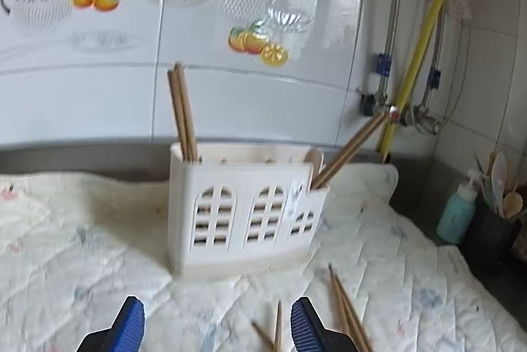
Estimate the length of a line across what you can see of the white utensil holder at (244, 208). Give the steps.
Actual size ≈ 15.3 cm
Edges: (246, 271), (249, 144)
Apparent size = √((249 − 246)² + (271 − 144)²) = 127 px
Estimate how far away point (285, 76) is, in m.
0.465
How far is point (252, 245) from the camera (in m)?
0.371
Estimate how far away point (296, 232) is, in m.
0.392
